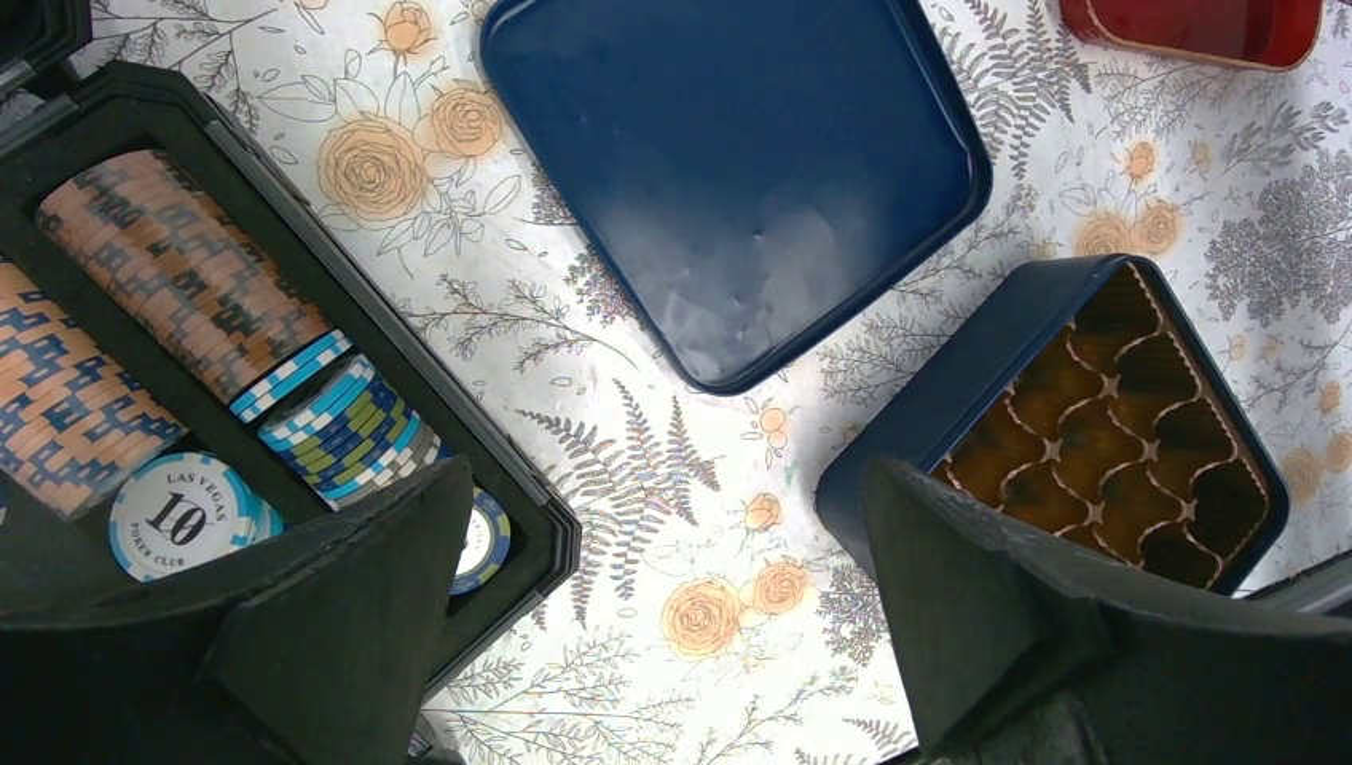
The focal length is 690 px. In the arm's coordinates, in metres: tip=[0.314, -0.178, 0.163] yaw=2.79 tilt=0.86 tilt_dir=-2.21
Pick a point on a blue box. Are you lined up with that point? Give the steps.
Blue box: pixel (1102, 432)
Spot straight below the gripper: (565, 413)
Error right in the image ≈ 0.264 m
Error up in the image ≈ -0.014 m
Image right, in the arm's axes = (cos(yaw), sin(yaw)) = (cos(2.79), sin(2.79)) = (-0.939, 0.344)
Image up, in the arm's axes = (-sin(yaw), cos(yaw)) = (-0.344, -0.939)
Move = error right × image right + error up × image up = 0.264 × (-0.939, 0.344) + (-0.014) × (-0.344, -0.939) = (-0.243, 0.104) m
New position = tip + move = (0.314, -0.178) + (-0.243, 0.104) = (0.071, -0.074) m
Distance to move = √((-0.243)² + 0.104²) = 0.264 m
Lined up (within 0.02 m)? 0.264 ≥ 0.02, so no
